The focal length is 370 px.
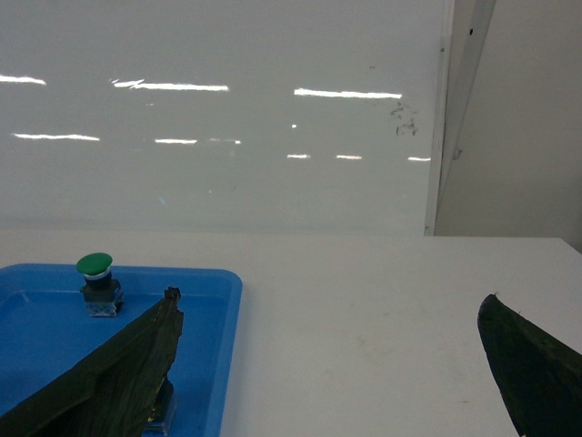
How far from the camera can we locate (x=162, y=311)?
88mm

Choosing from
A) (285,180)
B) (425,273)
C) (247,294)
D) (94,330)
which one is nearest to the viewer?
(94,330)

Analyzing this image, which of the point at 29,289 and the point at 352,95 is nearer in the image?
the point at 29,289

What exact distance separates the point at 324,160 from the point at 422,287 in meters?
0.27

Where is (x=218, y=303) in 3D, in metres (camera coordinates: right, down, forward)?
(-0.104, 0.100, 0.478)

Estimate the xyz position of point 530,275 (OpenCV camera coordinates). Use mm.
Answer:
(375, 77, 585)

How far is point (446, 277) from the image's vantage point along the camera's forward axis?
1.864 feet

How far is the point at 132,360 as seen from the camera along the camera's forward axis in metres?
0.07

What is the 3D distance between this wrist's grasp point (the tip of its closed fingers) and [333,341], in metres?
0.36

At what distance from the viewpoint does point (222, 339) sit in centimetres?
39.5

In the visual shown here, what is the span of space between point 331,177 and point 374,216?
0.11 metres

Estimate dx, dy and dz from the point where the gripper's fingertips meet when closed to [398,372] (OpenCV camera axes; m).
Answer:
(0.104, 0.141, 0.309)

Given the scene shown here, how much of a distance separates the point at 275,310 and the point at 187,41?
0.45m

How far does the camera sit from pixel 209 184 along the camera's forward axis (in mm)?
643

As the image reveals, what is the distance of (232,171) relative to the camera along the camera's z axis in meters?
0.64

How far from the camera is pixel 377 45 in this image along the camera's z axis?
2.006 ft

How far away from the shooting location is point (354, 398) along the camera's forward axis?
38.0 cm

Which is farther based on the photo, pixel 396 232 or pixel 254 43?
pixel 396 232

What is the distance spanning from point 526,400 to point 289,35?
625 mm

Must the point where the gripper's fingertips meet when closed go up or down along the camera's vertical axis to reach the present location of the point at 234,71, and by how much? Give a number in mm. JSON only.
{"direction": "up", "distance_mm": 282}

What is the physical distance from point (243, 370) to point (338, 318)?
14.4cm

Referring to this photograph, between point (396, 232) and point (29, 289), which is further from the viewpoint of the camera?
point (396, 232)

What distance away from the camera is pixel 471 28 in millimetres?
583

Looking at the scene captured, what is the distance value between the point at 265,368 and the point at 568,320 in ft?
1.38

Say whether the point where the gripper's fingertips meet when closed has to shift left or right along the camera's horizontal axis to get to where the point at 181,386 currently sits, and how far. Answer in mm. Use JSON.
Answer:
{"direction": "left", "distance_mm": 129}

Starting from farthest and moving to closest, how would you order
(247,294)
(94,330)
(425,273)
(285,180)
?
(285,180) > (425,273) > (247,294) > (94,330)

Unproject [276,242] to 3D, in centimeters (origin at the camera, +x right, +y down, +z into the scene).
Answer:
(-3.7, 2.5, 62.6)
